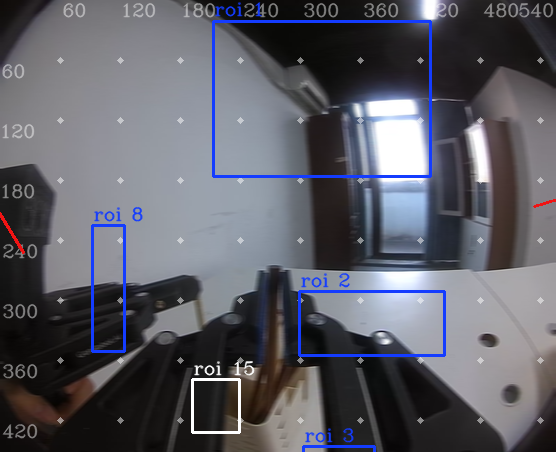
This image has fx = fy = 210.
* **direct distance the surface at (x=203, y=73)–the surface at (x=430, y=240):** 307.5 cm.
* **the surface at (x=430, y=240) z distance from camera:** 238.5 cm.
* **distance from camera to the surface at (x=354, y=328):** 45.6 cm.
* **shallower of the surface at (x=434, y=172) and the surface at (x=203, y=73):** The surface at (x=203, y=73).
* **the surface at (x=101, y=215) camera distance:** 51.8 cm.
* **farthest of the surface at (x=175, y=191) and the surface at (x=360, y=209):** The surface at (x=360, y=209).
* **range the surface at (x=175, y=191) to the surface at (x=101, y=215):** 34.0 cm.
